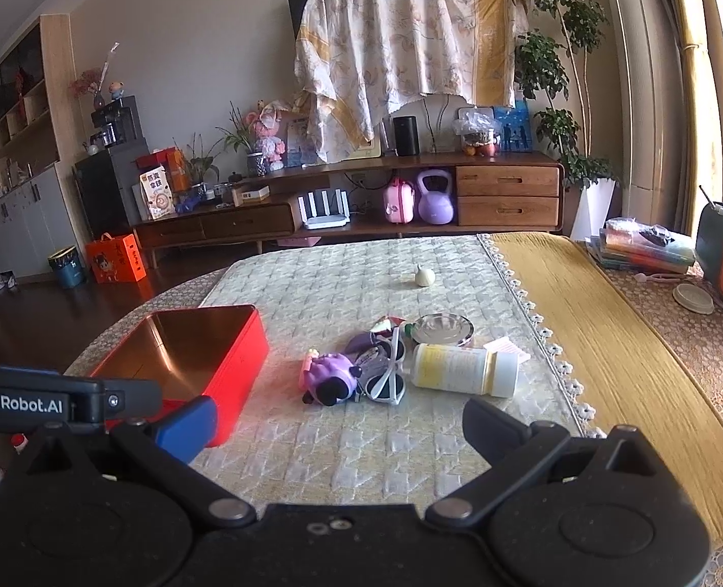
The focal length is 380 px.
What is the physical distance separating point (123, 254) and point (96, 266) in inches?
14.63

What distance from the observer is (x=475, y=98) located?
167.0 cm

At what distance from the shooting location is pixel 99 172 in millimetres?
2011

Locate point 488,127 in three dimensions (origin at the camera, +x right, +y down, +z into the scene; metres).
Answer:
(0.612, -0.799, 1.627)

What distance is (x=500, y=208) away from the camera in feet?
5.529

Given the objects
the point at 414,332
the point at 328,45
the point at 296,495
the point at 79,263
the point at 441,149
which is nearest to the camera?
the point at 296,495

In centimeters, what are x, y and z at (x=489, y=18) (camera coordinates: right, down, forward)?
(65.7, -138.6, 145.5)

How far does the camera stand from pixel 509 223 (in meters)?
1.703

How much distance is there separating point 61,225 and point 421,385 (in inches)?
125.64

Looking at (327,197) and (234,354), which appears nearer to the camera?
(234,354)

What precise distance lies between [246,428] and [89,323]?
79.47 inches

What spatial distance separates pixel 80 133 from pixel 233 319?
2.971m

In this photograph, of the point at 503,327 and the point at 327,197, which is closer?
the point at 503,327

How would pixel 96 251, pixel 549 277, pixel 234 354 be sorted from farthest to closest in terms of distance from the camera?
pixel 96 251 > pixel 549 277 > pixel 234 354

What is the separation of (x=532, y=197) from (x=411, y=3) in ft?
3.704

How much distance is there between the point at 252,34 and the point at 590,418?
233.4cm

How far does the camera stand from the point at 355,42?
1.628m

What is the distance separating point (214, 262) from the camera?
218.3cm

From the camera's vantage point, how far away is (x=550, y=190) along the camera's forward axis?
1.583 m

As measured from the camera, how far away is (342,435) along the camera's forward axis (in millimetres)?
340

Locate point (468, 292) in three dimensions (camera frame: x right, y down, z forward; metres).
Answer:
(0.161, -0.002, 0.556)

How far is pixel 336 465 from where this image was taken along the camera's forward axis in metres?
0.307

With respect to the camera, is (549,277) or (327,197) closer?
(549,277)
